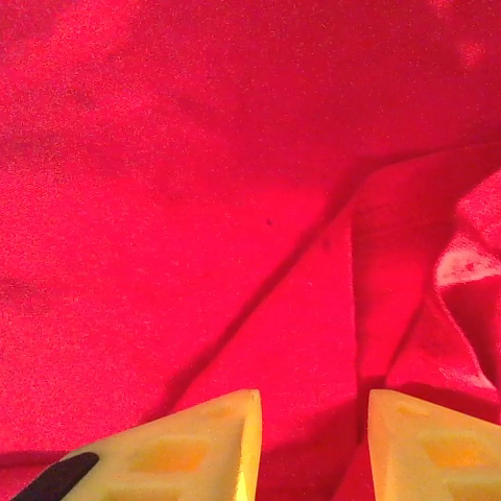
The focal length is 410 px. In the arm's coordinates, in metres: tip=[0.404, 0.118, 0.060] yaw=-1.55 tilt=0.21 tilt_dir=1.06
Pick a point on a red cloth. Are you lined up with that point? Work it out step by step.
Red cloth: pixel (313, 204)
Going straight down, the gripper lands at: (337, 321)
Error right in the image ≈ -0.007 m
Error up in the image ≈ 0.038 m
Image right, in the arm's axes = (cos(yaw), sin(yaw)) = (cos(-1.55), sin(-1.55)) = (0.021, -1.000)
Image up, in the arm's axes = (-sin(yaw), cos(yaw)) = (1.000, 0.021)
Move = error right × image right + error up × image up = -0.007 × (0.021, -1.000) + 0.038 × (1.000, 0.021) = (0.038, 0.008) m
Target = tip + move = (0.404, 0.118) + (0.038, 0.008) = (0.442, 0.126) m
Distance to move = √(0.038² + 0.008²) = 0.039 m
Lined up (within 0.02 m)? 0.039 ≥ 0.02, so no
